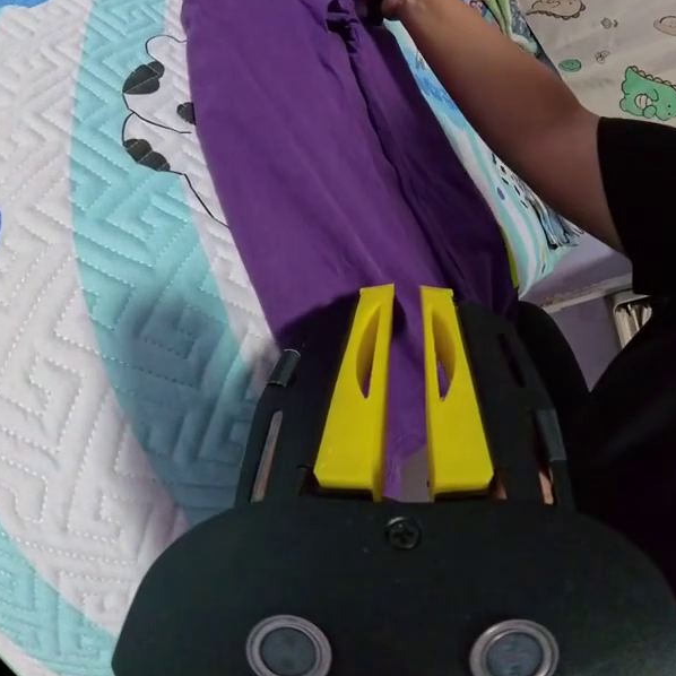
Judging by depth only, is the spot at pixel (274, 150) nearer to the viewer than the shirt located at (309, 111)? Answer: yes
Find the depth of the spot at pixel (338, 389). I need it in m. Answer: 0.087 metres
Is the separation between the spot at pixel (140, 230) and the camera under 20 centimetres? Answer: yes
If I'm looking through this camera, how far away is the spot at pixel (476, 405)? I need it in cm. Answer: 7.5 centimetres
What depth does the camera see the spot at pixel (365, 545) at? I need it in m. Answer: 0.051 metres
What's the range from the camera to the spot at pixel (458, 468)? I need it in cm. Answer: 6.4 centimetres
